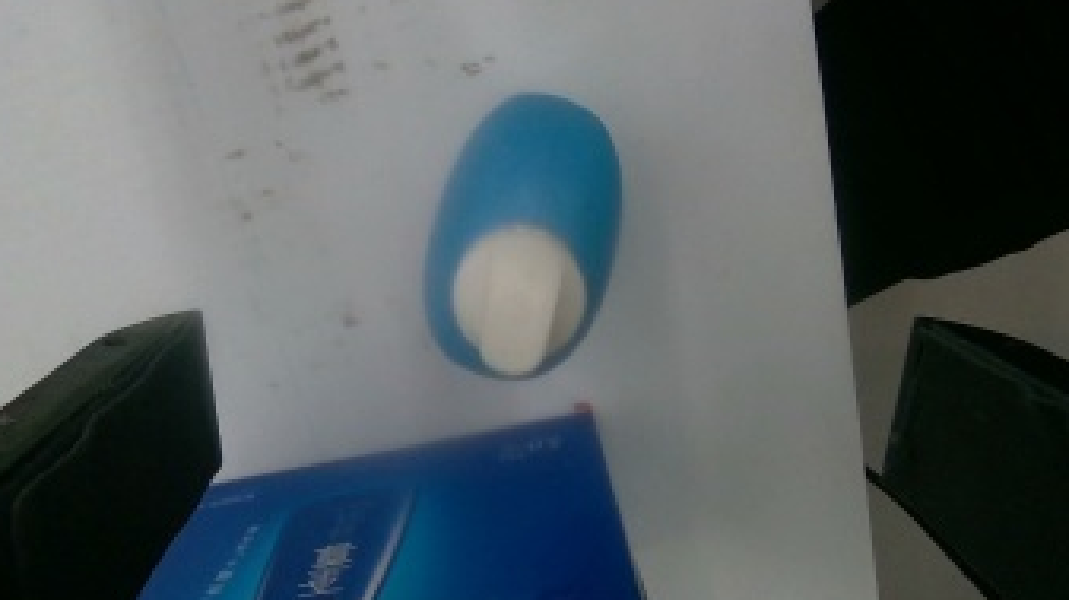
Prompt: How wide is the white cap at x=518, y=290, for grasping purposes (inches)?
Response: 1.3in

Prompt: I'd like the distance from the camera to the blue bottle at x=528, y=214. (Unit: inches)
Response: 6.9in

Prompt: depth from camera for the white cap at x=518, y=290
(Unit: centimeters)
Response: 16.2cm

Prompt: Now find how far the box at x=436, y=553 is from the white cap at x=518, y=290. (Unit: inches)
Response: 6.5in

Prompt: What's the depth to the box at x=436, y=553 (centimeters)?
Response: 28.4cm

